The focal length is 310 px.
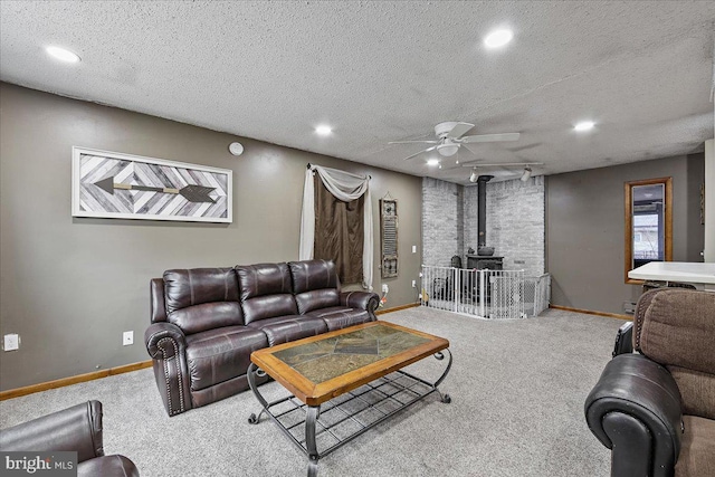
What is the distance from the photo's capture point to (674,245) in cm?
455

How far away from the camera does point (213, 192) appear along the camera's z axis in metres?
3.53

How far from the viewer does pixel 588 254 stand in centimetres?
536

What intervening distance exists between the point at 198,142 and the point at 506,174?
521 cm

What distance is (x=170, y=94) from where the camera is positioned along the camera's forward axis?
8.73ft

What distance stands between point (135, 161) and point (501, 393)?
3964mm

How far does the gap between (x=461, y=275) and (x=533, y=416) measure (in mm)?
3526

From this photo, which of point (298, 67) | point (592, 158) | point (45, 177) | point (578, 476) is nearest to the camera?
point (578, 476)

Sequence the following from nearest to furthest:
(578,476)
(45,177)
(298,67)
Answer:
(578,476) < (298,67) < (45,177)

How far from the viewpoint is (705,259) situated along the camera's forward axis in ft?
11.9

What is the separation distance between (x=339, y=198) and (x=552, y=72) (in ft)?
9.85

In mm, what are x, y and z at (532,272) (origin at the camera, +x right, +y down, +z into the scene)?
(3392, 650, 5988)

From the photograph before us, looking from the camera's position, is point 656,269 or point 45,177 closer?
point 656,269

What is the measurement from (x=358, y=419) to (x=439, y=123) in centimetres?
286

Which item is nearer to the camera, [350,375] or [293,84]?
[350,375]

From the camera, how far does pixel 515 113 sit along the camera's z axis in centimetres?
300

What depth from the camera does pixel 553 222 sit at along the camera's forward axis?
5773 mm

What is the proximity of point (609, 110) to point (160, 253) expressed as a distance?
4.66 meters

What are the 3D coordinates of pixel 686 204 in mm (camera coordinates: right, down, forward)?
(4751, -484, 4457)

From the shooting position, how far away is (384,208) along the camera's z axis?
17.6 ft

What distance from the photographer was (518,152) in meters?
4.36

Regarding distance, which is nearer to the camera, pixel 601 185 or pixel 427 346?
pixel 427 346

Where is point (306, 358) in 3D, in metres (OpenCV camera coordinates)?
(-0.34, 0.80, 2.06)
